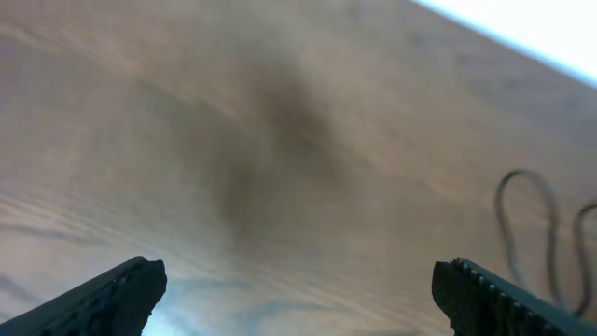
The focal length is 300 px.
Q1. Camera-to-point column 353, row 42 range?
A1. 470 mm

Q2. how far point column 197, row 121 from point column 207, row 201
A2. 99 mm

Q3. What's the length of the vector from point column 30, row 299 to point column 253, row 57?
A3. 358 mm

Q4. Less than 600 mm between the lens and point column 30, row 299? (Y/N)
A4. Y

